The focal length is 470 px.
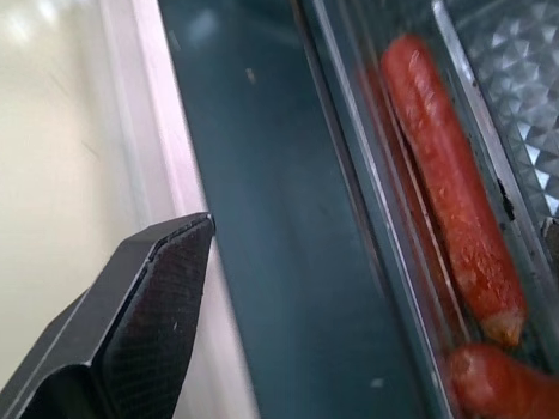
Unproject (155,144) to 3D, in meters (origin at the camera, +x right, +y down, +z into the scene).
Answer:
(-0.033, -0.017, 0.127)

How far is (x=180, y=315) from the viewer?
0.266 feet

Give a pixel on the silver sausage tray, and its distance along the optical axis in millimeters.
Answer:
(551, 119), 218 millimeters

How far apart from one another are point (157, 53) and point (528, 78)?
0.181 m

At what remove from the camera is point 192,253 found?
0.088 m

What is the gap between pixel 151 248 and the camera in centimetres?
7.6

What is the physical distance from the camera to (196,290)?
9.0 centimetres

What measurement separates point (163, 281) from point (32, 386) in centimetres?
2.3

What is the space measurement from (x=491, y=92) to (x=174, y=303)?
0.698 ft

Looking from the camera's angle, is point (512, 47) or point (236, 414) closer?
point (236, 414)

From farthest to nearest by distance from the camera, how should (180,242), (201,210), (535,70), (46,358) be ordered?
(535,70) > (201,210) > (180,242) > (46,358)

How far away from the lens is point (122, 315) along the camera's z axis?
0.064 meters

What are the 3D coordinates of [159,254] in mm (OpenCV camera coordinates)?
(-18, 7, 75)

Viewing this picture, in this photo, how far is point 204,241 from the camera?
0.095 m

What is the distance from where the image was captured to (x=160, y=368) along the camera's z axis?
0.073m

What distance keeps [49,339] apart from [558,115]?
23.2 centimetres

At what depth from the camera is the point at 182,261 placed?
0.273 ft

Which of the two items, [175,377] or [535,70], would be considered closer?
[175,377]
